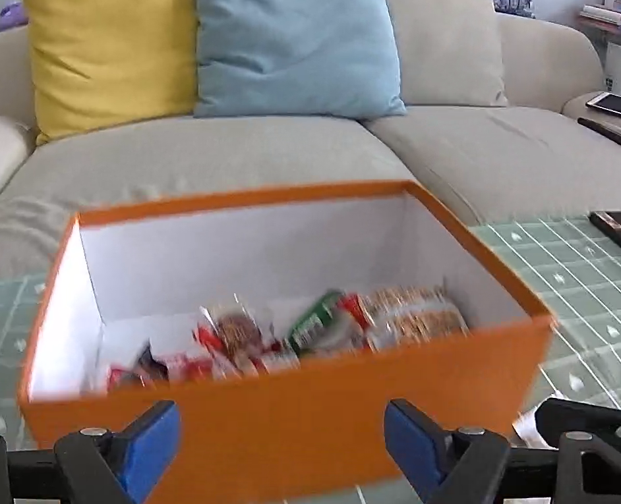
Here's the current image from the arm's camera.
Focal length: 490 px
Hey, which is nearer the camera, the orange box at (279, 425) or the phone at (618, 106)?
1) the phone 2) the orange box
2
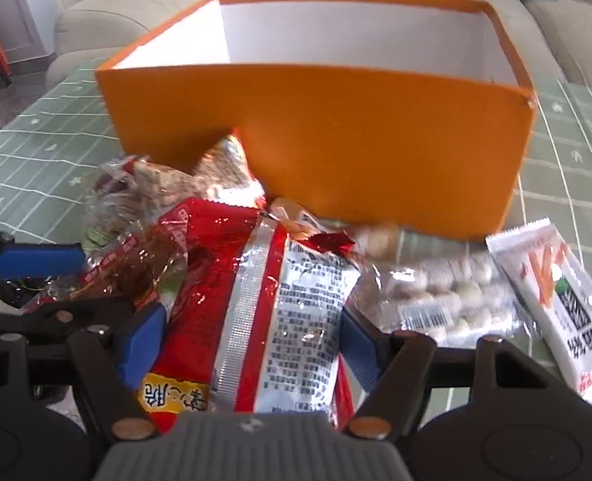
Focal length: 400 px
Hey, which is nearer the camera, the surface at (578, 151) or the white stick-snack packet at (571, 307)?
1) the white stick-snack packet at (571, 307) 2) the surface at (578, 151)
1
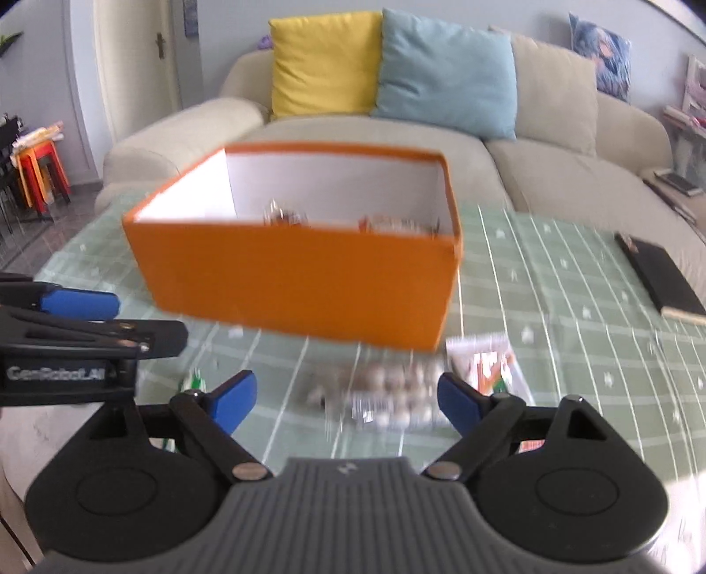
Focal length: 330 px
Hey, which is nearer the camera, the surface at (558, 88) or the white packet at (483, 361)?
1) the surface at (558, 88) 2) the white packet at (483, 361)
2
